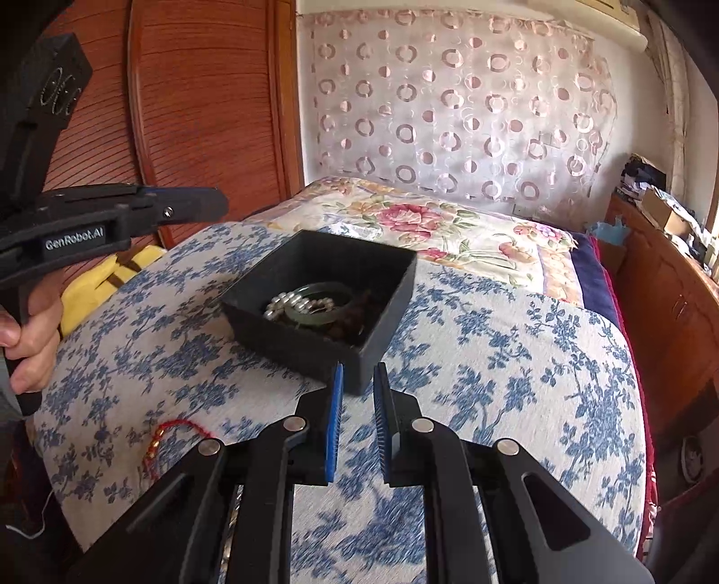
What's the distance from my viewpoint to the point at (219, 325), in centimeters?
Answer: About 26.0 centimeters
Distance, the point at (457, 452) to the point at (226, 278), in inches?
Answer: About 13.0 inches
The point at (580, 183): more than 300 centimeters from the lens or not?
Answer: No
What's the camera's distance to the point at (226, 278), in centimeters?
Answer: About 32.3 centimeters
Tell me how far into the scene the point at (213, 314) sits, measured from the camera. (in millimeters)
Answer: About 273 millimeters
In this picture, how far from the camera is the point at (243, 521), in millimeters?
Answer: About 41 millimeters
